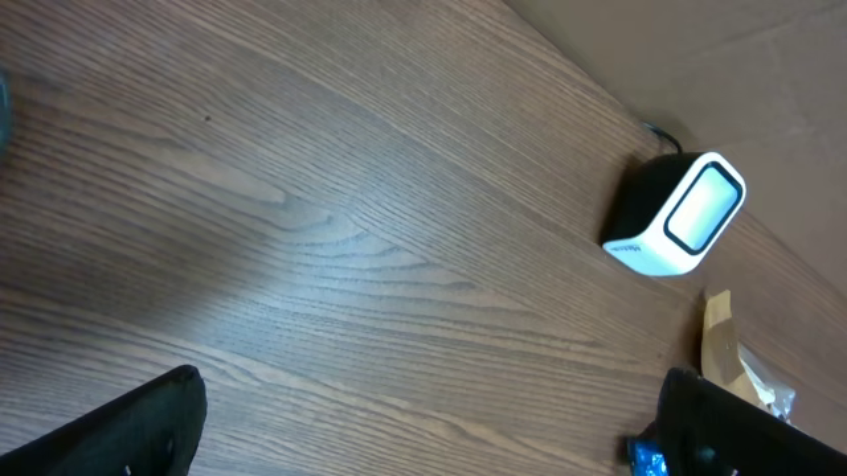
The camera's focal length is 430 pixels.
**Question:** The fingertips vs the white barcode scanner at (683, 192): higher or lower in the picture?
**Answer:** Lower.

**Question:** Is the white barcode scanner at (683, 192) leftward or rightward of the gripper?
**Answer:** right

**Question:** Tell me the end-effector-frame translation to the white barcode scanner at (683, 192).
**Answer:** Right 24.8 centimetres, down 6.8 centimetres, forward 31.9 centimetres.

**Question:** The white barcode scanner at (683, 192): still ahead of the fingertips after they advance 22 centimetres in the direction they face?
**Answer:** Yes.

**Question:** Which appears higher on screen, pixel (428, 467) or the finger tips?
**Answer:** The finger tips.

